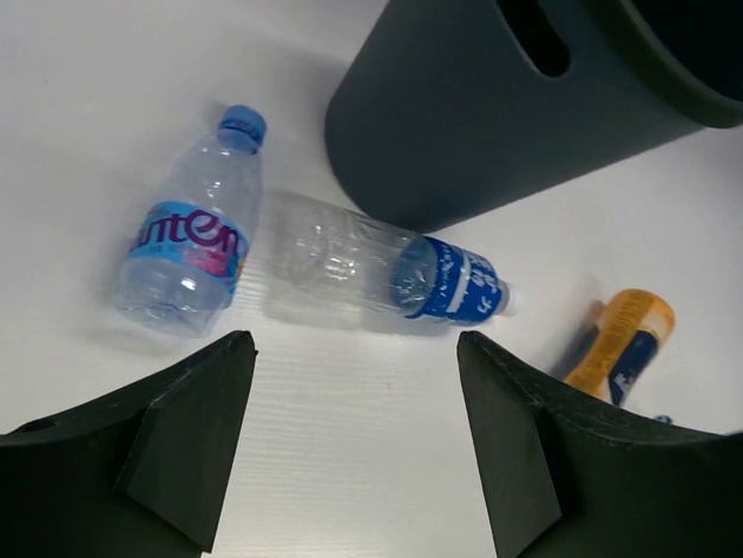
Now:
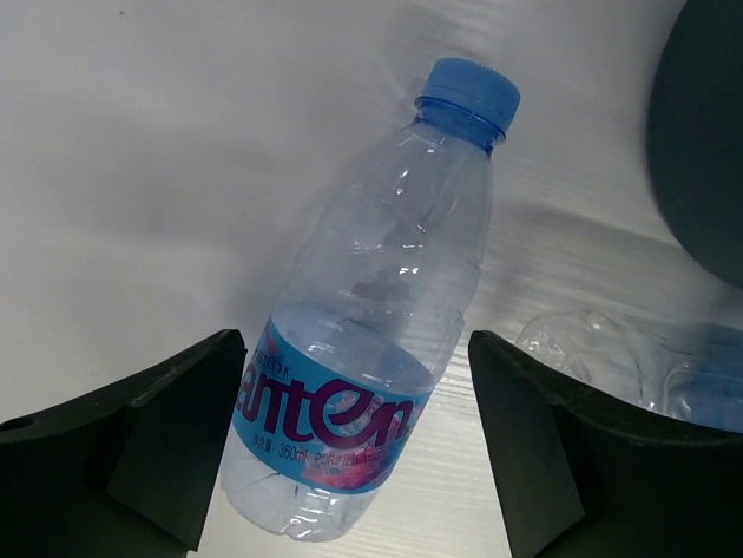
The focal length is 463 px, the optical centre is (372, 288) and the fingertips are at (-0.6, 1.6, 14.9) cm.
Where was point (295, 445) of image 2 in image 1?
[177, 244]
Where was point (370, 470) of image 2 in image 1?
[220, 267]
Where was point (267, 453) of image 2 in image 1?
[159, 252]
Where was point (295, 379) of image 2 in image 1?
[174, 213]
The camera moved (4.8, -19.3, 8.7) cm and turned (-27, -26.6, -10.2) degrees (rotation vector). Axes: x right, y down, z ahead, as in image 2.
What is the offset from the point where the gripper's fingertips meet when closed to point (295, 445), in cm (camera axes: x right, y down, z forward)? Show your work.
In image 1: (177, 244)
Lens distortion: small
Without the rotation = (177, 244) rotated by (27, 26.6, 10.2) degrees = (425, -14)
Disparity in y = -14 - 445 = -459 px
Pixels from centre = -14 - 288 = -302 px
Depth = (focal length * move down - pixels from centre * move ahead) / disparity = (463 * (-19.3) - (-302) * 8.7) / (-459) = (-8935.9 - (-2627.4)) / (-459) = -6308.5 / (-459) = 13.7 cm
Right of the camera = (x - centre x) * depth / focal length = (295 - 372) * 13.7 / 463 = -2.3 cm
Down from the camera = (y - centre y) * depth / focal length = (445 - 288) * 13.7 / 463 = 4.6 cm
From the fingertips = (right, down, depth) - fingertips = (-2.3, 4.6, 13.7) - (-0.6, 1.6, 14.9) = (-1.7, 3.0, -1.2) cm
Would the fingertips close on that exact spot? maybe
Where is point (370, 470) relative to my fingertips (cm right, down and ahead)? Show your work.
In image 1: (220, 267)
Lens distortion: small
Without the rotation = (220, 267) rotated by (27, 26.6, 10.2) degrees = (466, 17)
Disparity in y = 17 - 470 = -453 px
Pixels from centre = 17 - 288 = -271 px
Depth = (focal length * move down - pixels from centre * move ahead) / disparity = (463 * (-19.3) - (-271) * 8.7) / (-453) = (-8935.9 - (-2357.7)) / (-453) = -6578.2 / (-453) = 14.5 cm
Right of the camera = (x - centre x) * depth / focal length = (370 - 372) * 14.5 / 463 = -0.1 cm
Down from the camera = (y - centre y) * depth / focal length = (470 - 288) * 14.5 / 463 = 5.7 cm
From the fingertips = (right, down, depth) - fingertips = (-0.1, 5.7, 14.5) - (-0.6, 1.6, 14.9) = (0.5, 4.1, -0.4) cm
Would the fingertips close on that exact spot? no
